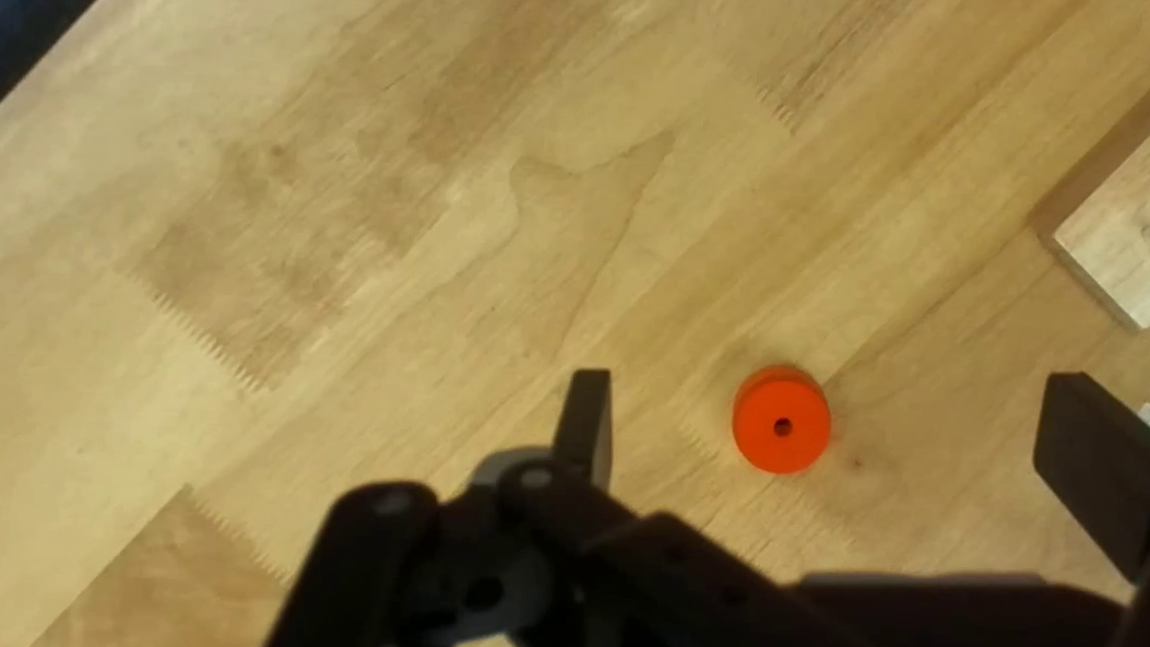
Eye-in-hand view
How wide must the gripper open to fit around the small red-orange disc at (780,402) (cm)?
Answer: Around 3.7cm, I'd say.
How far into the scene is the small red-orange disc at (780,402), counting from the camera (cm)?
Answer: Maybe 29.8cm.
